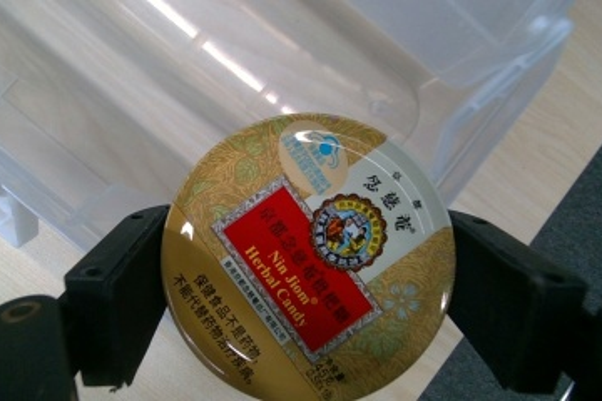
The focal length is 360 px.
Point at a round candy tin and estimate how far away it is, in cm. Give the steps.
Pixel: (308, 254)
Edges: (163, 256), (454, 256)
Size in pixels = 454 - 163 = 291 px
Physical size ≈ 5.9 cm
Distance = focal length * physical size / size in pixels = 360 * 5.9 / 291 = 7.3 cm
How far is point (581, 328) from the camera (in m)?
0.061
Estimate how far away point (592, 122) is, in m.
0.241
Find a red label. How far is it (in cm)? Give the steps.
Pixel: (321, 301)
Edges: (253, 207), (342, 330)
Size in pixels = sqrt((342 - 253)^2 + (330 - 207)^2) = 152 px
Physical size ≈ 3.1 cm
Distance = focal length * physical size / size in pixels = 360 * 3.1 / 152 = 7.3 cm
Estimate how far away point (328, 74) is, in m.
0.234
